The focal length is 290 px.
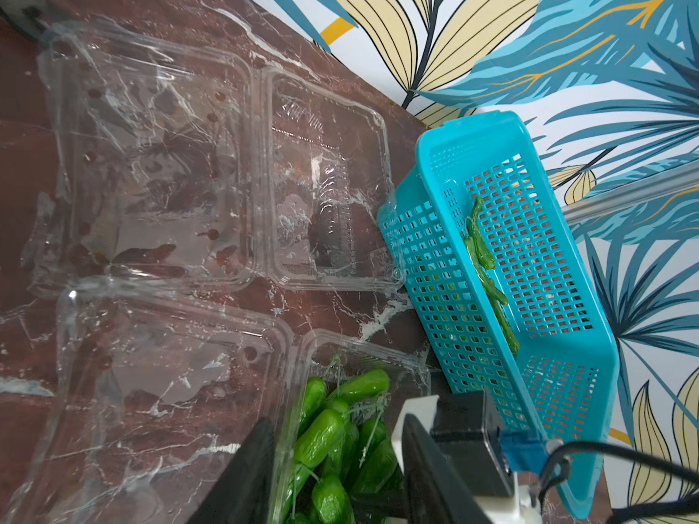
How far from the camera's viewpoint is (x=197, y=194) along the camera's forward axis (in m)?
0.232

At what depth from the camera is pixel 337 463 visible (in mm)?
215

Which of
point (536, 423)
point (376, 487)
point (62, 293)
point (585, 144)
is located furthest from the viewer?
point (585, 144)

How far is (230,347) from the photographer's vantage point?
0.223 m

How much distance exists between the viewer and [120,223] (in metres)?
0.197

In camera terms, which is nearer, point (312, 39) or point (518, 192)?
point (312, 39)

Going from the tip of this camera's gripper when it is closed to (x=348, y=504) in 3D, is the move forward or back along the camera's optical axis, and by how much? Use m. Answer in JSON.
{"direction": "forward", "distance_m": 0.106}

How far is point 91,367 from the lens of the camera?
0.565ft

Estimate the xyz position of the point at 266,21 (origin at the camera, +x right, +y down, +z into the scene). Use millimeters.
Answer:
(-92, -249, 318)

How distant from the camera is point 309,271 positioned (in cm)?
27.9

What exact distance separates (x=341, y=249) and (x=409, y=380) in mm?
153

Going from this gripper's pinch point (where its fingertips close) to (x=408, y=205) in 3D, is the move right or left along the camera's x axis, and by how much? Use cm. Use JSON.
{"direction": "right", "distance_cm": 6.1}

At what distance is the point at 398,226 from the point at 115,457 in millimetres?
279

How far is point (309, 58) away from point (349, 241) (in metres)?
0.213

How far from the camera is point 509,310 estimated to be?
0.474 metres

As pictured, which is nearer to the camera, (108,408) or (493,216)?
(108,408)

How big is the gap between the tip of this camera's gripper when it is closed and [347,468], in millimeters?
164

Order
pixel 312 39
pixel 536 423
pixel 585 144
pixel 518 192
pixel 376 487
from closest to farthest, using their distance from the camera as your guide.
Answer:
1. pixel 376 487
2. pixel 536 423
3. pixel 312 39
4. pixel 518 192
5. pixel 585 144

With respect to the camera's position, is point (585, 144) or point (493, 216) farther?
point (585, 144)

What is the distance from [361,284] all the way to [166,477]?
0.213 meters

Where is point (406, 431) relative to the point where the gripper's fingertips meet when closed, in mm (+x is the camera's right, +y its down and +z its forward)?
(21, -3, -7)

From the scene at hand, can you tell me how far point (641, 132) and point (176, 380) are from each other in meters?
0.752

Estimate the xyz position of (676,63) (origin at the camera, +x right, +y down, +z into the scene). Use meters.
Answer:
(0.434, -0.248, 0.410)

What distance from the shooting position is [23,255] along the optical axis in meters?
0.165

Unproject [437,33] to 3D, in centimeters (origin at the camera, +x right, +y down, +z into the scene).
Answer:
(10.7, -26.5, 36.8)

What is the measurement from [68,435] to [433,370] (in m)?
0.321

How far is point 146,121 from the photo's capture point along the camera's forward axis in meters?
0.221
